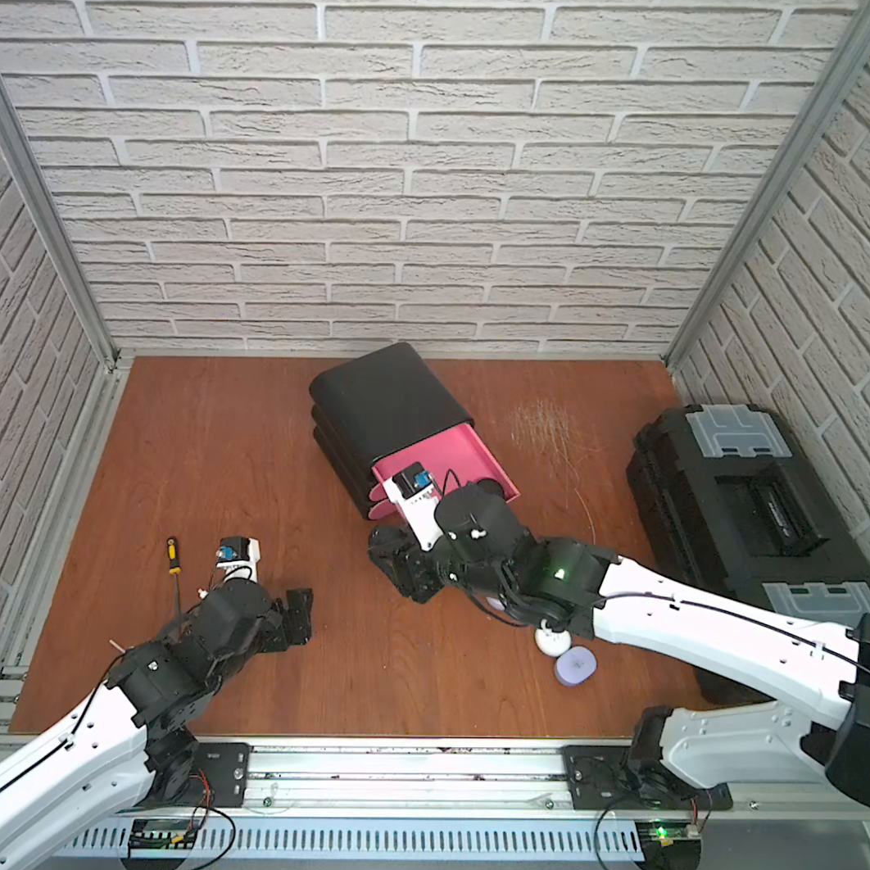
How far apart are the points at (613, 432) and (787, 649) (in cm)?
69.8
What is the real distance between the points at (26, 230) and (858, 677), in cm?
117.0
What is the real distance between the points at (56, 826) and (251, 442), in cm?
63.8
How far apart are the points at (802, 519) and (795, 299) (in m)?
0.380
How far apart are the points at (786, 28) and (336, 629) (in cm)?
104.4
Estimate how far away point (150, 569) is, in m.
0.939
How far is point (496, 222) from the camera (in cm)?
103.4
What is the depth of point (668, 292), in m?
1.150
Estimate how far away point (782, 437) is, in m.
0.883
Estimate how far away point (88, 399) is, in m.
1.203
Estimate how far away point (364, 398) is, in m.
0.959
